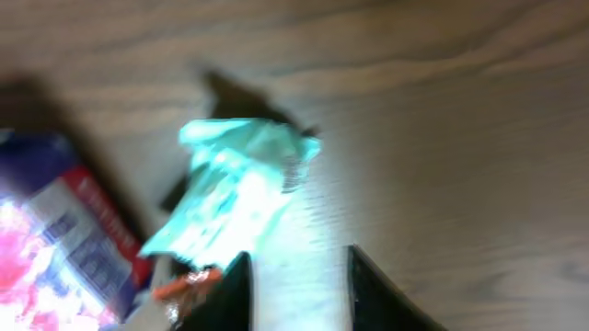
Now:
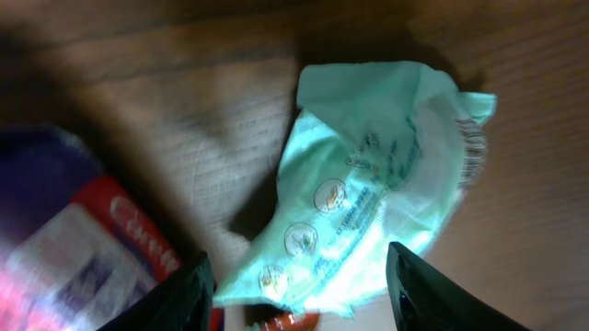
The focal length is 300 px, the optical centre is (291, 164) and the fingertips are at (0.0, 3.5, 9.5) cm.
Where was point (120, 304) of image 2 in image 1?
[80, 240]
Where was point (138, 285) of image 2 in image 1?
[93, 232]
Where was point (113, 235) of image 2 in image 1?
[81, 201]
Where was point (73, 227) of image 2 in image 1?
[58, 192]
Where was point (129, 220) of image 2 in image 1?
[93, 194]
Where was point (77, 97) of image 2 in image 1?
[68, 118]
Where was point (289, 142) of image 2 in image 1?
[193, 158]
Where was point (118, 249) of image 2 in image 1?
[83, 210]
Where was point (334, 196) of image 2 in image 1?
[214, 191]
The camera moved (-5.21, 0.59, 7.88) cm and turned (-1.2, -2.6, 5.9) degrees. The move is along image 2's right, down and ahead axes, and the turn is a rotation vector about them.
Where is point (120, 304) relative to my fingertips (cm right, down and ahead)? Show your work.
Match in image 1: (80, 240)
Lens distortion: small
With the camera's turn undone = (80, 240) rotated by (1.2, 2.6, -5.9) degrees = (109, 251)
Shift in y = 251 - 304 = -53 px
Pixels from centre = 251 - 164 = 87 px
Depth = (focal length × move down - pixels from centre × move ahead) / shift = (300 × 0.59 - 87 × 7.88) / (-53) = (177 - 685.56) / (-53) = -508.56 / (-53) = 9.6 cm
Right of the camera ≈ -5.6 cm
Down from the camera ≈ 4.6 cm
From the fingertips = (right, down, depth) - fingertips = (-5.6, 4.6, 9.6) - (0.0, 3.5, 9.5) = (-5.6, 1.1, 0.1) cm
Would closing now pinch that exact spot? no
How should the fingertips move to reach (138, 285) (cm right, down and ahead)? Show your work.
Match in image 1: (93, 232)
Lens distortion: small
With the camera's turn undone = (93, 232) rotated by (1.2, 2.6, -5.9) degrees = (120, 242)
Shift in y = 242 - 285 = -43 px
Pixels from centre = 242 - 164 = 78 px
Depth = (focal length × move down - pixels from centre × move ahead) / shift = (300 × 0.59 - 78 × 7.88) / (-43) = (177 - 614.64) / (-43) = -437.64 / (-43) = 10.2 cm
Right of the camera = (x - centre x) × depth / focal length = (138 - 291) × 10.2 / 300 = -5.2 cm
Down from the camera = (y - centre y) × depth / focal length = (285 - 164) × 10.2 / 300 = 4.1 cm
From the fingertips = (right, down, depth) - fingertips = (-5.2, 4.1, 10.2) - (0.0, 3.5, 9.5) = (-5.2, 0.6, 0.7) cm
Would closing now pinch that exact spot? no
